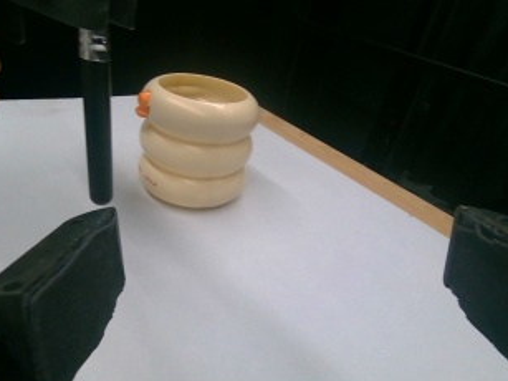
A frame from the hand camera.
(1) Let me know whether the cream holder at 199,110 exceeds 17 cm in width. Write 1 for yes and 0 for no.
Solution: 0
